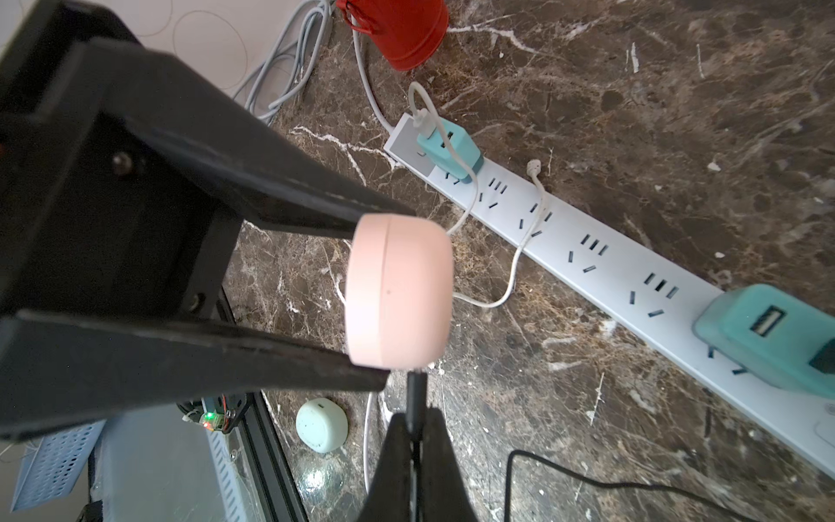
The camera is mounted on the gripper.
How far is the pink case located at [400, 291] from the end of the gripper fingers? 2.0 inches
